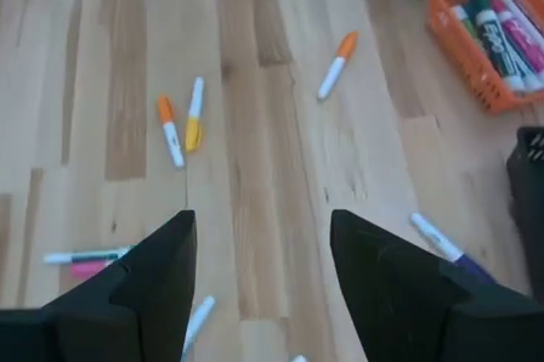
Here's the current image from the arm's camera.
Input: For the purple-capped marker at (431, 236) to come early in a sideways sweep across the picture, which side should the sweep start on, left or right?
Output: Right.
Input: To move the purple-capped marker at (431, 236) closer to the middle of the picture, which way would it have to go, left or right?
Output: Left.
